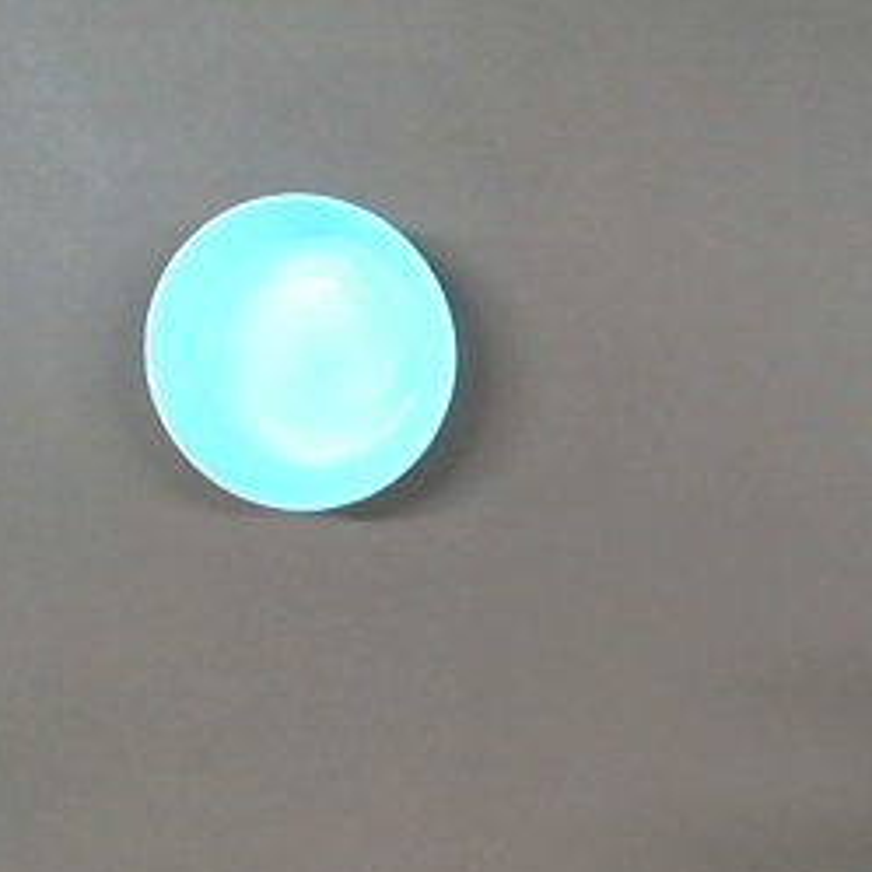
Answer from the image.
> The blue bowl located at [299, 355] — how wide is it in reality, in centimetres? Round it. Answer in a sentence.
In reality, the blue bowl located at [299, 355] is 12 centimetres wide.
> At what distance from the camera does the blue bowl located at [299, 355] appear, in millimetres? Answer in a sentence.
Relative to the camera, the blue bowl located at [299, 355] sits at a depth of 557 millimetres.
